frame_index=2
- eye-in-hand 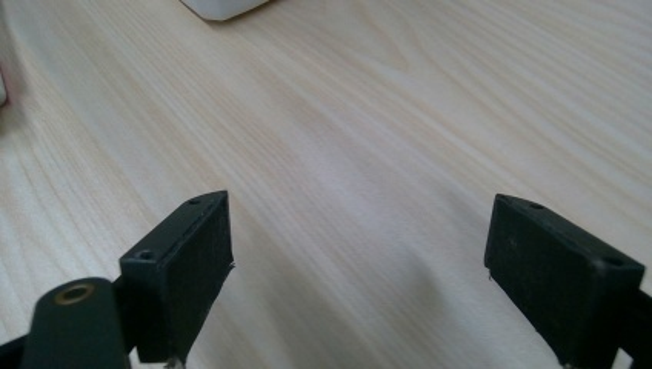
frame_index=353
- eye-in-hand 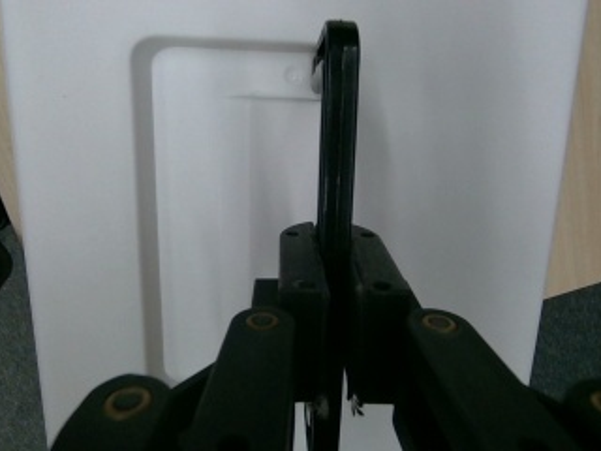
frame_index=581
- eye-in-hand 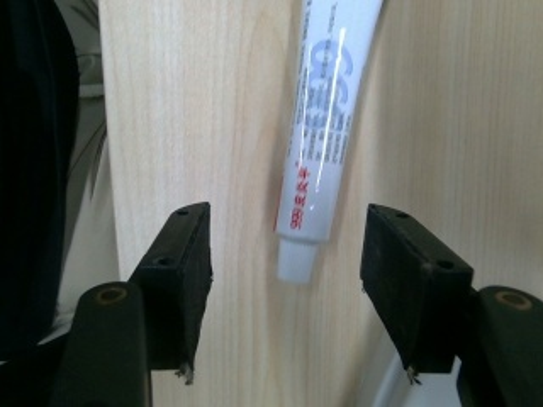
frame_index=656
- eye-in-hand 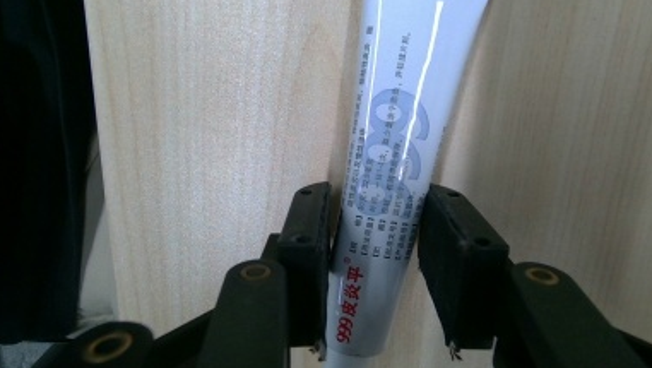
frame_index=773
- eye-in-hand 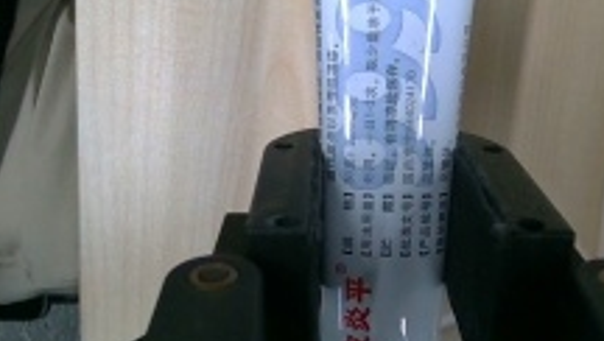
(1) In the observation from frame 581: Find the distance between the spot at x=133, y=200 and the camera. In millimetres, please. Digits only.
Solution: 159
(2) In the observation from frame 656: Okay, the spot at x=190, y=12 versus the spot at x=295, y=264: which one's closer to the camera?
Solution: spot at x=295, y=264
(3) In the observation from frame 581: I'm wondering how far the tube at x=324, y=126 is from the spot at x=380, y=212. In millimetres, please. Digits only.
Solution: 51
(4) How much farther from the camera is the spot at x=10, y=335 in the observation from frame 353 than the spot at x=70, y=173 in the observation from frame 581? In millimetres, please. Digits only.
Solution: 660
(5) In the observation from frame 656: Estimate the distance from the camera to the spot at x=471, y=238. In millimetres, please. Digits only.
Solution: 70
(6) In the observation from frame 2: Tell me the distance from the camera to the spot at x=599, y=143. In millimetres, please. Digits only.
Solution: 151
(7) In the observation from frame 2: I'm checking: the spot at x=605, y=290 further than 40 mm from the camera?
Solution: yep
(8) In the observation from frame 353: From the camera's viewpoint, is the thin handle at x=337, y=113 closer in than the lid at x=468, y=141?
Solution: yep
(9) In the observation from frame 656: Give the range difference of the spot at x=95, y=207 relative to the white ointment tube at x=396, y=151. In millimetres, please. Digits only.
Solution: 132
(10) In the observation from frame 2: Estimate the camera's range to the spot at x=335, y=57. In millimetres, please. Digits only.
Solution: 167
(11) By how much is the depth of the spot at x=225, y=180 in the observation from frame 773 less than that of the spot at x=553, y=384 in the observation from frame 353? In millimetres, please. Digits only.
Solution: 1004
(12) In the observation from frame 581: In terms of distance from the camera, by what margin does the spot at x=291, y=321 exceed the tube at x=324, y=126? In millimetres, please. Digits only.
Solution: 28
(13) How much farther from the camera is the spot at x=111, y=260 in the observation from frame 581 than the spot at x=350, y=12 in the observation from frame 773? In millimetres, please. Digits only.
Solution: 159
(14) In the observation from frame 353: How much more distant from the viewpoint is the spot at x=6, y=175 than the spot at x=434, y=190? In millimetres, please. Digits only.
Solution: 82
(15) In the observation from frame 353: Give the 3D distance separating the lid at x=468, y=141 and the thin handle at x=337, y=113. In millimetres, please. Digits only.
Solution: 109
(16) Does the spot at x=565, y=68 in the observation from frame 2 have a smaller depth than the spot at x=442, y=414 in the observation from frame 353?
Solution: nope
